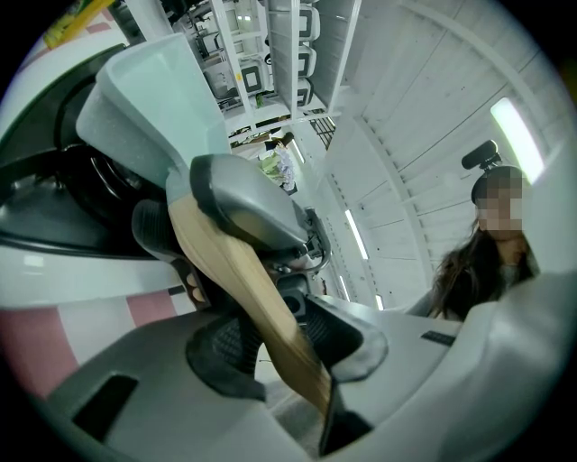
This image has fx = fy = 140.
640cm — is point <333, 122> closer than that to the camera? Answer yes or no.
Yes.
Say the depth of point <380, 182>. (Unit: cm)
About 202.8cm.
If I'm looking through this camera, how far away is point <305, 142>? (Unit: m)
About 4.011m.
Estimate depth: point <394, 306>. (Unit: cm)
About 259.0cm.
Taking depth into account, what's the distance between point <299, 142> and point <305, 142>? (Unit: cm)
About 20.2cm.
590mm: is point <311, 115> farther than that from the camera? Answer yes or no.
Yes.
